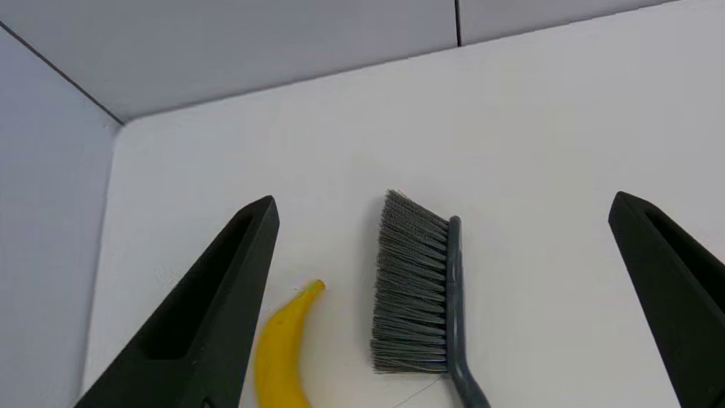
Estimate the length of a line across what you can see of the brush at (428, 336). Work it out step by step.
Physical size ≈ 7.6 cm
Endpoints: (370, 347), (463, 330)
Size in pixels = √((463 - 370)² + (347 - 330)²) = 95 px
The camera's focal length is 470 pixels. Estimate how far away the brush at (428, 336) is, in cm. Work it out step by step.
Distance = focal length · physical size / size in pixels = 470 · 7.6 / 95 = 37.6 cm
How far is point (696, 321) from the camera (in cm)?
8.7
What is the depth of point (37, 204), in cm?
44.3
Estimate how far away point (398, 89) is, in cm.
51.1
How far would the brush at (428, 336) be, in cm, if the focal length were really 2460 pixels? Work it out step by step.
Distance = focal length · physical size / size in pixels = 2460 · 7.6 / 95 = 196.8 cm
